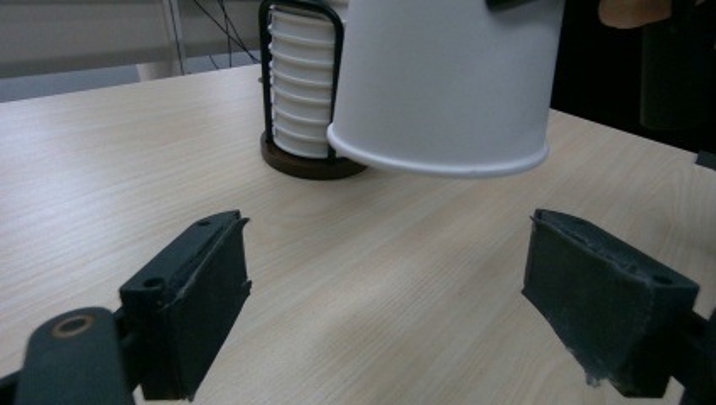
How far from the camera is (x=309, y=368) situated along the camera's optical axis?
0.169 m

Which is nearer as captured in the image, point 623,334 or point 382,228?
point 623,334

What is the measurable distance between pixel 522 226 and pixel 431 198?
0.234 feet

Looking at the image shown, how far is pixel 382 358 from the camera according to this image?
0.176 m

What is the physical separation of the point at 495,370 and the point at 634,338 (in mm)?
128

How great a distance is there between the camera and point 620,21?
0.159 m

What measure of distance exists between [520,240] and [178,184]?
0.259 m

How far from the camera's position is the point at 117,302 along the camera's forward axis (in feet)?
0.618

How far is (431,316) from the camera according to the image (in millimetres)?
200

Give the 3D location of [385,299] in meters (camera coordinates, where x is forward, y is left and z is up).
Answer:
(0.206, -0.016, -0.054)

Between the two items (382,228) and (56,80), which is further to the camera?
(56,80)

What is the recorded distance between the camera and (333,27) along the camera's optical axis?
24.4cm

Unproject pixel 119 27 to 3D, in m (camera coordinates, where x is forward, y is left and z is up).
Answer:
(1.441, 0.948, 0.695)

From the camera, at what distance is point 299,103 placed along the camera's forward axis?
0.920 ft

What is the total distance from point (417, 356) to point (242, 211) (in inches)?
6.10

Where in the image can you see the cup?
(448, 83)

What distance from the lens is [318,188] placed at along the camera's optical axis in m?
0.294
